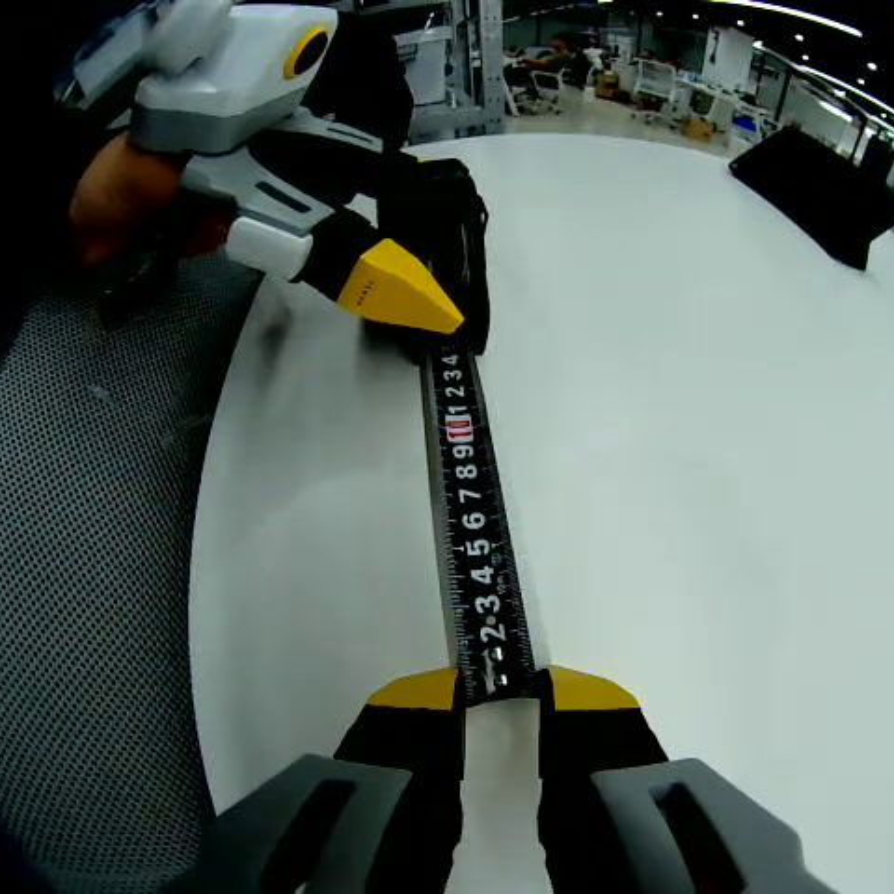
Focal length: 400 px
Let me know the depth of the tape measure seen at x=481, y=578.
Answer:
I'd estimate 12.1 cm.
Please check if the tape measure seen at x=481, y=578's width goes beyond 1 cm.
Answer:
yes
